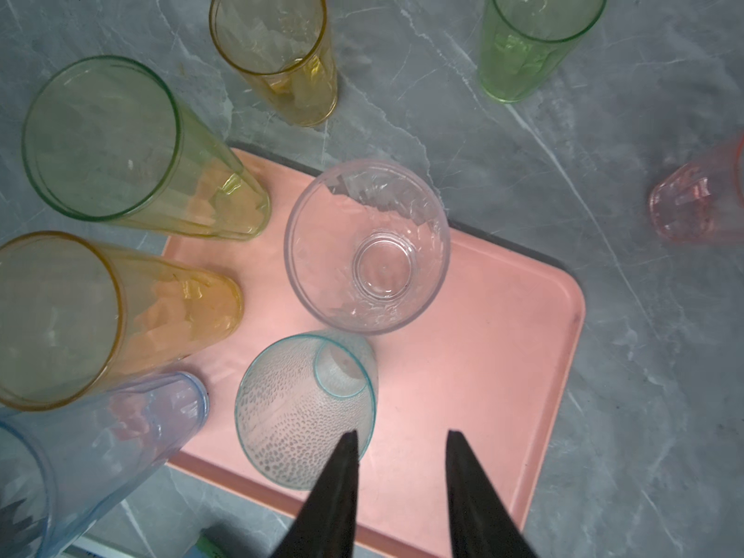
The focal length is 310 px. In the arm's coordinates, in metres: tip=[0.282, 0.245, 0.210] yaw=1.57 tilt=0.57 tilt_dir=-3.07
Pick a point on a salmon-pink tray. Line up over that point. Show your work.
Salmon-pink tray: pixel (473, 367)
Where the gripper would land: (404, 351)
Gap right in the picture ~ 0.063 m
Gap up in the picture ~ -0.014 m
Picture right, in the arm's axes = (cos(yaw), sin(yaw)) = (cos(1.57), sin(1.57)) = (0.001, 1.000)
Picture up, in the arm's axes = (-sin(yaw), cos(yaw)) = (-1.000, 0.001)
Move = gap right * picture right + gap up * picture up = 0.063 * (0.001, 1.000) + (-0.014) * (-1.000, 0.001) = (0.014, 0.063) m
Target = tip + move = (0.282, 0.245) + (0.014, 0.063) = (0.296, 0.308) m
Distance to move = sqrt(0.014**2 + 0.063**2) = 0.065 m
Already lined up (within 0.02 m)? 0.065 >= 0.02, so no
